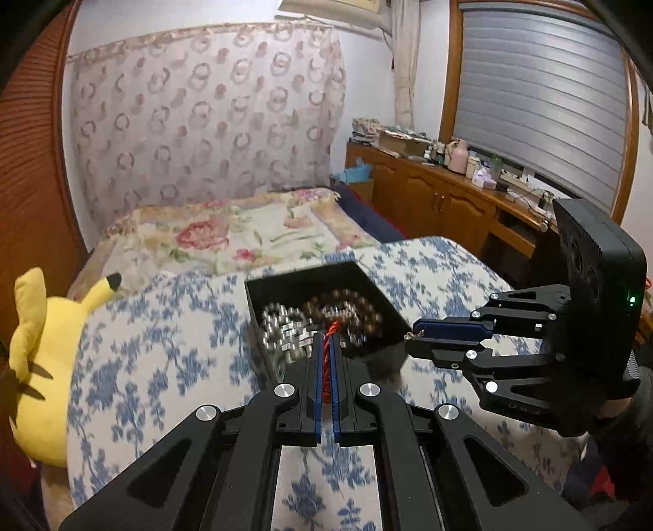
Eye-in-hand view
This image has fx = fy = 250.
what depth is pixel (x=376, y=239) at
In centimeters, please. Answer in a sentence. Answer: Pixel (x=376, y=239) sits 104.5 cm from the camera.
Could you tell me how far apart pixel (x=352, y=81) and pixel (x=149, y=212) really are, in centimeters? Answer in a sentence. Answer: Taking depth into account, pixel (x=352, y=81) and pixel (x=149, y=212) are 196.4 cm apart.
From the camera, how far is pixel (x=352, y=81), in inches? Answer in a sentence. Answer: The depth of pixel (x=352, y=81) is 68.4 in.
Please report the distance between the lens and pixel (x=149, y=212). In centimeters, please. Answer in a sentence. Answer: The distance from the camera to pixel (x=149, y=212) is 107.1 cm.
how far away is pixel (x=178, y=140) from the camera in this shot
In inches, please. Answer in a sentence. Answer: From where the picture was taken, pixel (x=178, y=140) is about 57.3 in away.
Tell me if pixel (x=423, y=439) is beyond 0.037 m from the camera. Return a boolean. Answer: true
